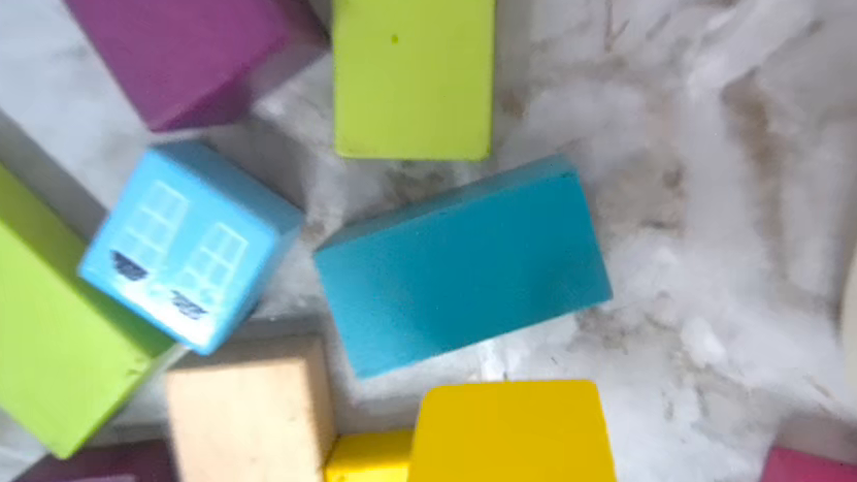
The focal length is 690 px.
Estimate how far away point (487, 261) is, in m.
0.124
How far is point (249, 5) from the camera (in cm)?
11.2
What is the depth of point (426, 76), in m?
0.128
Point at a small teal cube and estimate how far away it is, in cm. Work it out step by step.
Location: (196, 234)
Endpoints: (121, 198), (263, 287)
Apparent size = sqrt((263 - 121)^2 + (287 - 198)^2) = 168 px
Real size: about 3.0 cm
Distance = focal length * real size / apparent size = 690 * 3.0 / 168 = 12.3 cm
